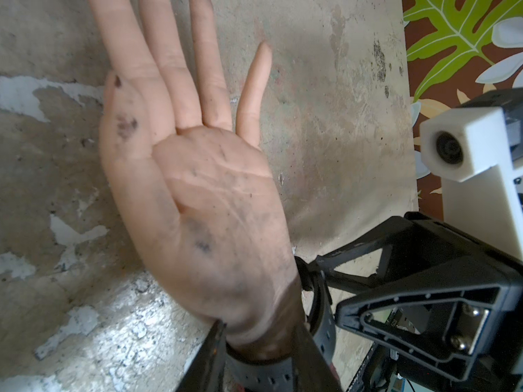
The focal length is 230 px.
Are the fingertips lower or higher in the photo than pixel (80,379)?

Higher

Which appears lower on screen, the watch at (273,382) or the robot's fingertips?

The watch at (273,382)

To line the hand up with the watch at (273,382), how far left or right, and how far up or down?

Right 0.2 in / down 1.3 in

